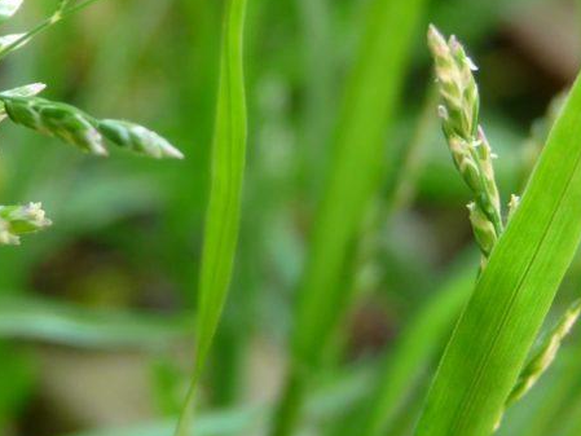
* **length (the wispy grass floret at pixel (467, 136)):** 1.1cm.
* **Distance (the wispy grass floret at pixel (467, 136), the green grass blade at pixel (541, 237)):** 0.7cm.
